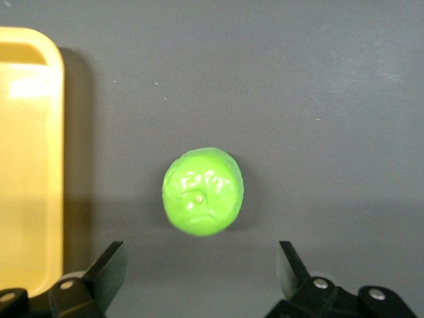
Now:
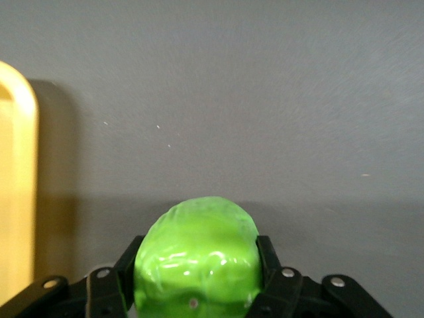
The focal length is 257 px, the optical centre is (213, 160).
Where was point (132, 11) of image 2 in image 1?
out of view
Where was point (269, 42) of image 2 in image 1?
[243, 15]
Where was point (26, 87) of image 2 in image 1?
[54, 50]
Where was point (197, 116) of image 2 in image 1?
[187, 75]
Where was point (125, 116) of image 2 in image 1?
[130, 76]
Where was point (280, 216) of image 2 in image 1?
[252, 153]
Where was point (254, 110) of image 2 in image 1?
[231, 69]
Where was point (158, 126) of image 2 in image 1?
[156, 83]
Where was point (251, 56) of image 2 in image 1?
[229, 26]
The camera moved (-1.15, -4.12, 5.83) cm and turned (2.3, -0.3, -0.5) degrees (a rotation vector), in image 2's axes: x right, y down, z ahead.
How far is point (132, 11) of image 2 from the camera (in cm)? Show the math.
In image 1: out of view, so can't triangulate
Estimated depth: about 20.4 cm
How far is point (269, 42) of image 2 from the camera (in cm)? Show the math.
In image 1: (243, 15)
Lens distortion: small
With the camera's turn undone = (243, 15) rotated by (-2.3, 0.3, 0.5) degrees = (245, 28)
Parallax in x = 245 - 269 = -24 px
Pixels from centre = 245 - 213 = 32 px
Depth = (focal length * move right - pixels from centre * move ahead) / parallax = (257 * (-1.15) - 32 * 5.83) / (-24) = (-295.55 - 186.56) / (-24) = -482.11 / (-24) = 20.1 cm
